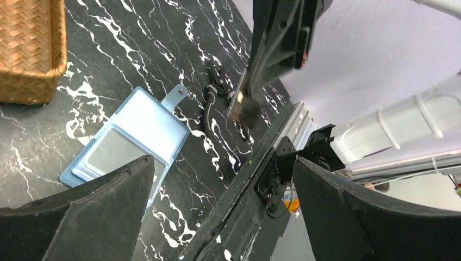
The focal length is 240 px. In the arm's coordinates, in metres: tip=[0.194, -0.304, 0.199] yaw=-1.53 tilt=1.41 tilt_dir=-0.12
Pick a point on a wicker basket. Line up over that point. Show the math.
Wicker basket: at (32, 18)
Where the gripper would land: (110, 200)
Error right in the picture ≈ -0.132 m
Error up in the picture ≈ 0.187 m
Picture right, in the arm's axes = (cos(yaw), sin(yaw)) = (cos(-1.53), sin(-1.53)) = (0.041, -0.999)
Picture up, in the arm's axes = (-sin(yaw), cos(yaw)) = (0.999, 0.041)
Move = error right * picture right + error up * picture up = -0.132 * (0.041, -0.999) + 0.187 * (0.999, 0.041) = (0.181, 0.140) m
Target = tip + move = (0.194, -0.304) + (0.181, 0.140) = (0.375, -0.164) m
Distance to move = sqrt(0.181^2 + 0.140^2) = 0.229 m
Already lined up (within 0.02 m)? 0.229 >= 0.02, so no
